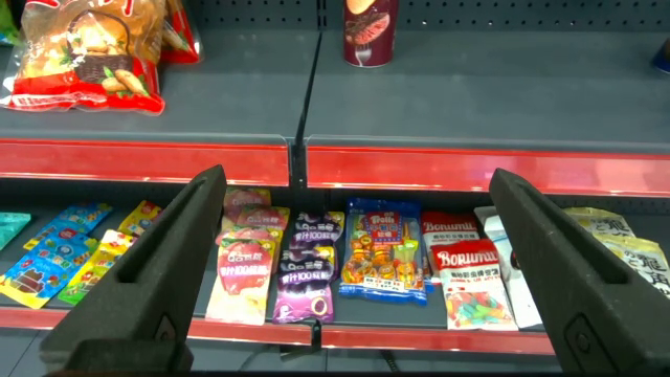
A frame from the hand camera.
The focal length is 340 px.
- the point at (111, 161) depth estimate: 34.3 centimeters
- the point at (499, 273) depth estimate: 64.0 centimeters
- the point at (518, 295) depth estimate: 63.2 centimeters
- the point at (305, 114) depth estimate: 37.4 centimeters
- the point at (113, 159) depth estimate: 34.2 centimeters
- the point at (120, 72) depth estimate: 35.6 centimeters
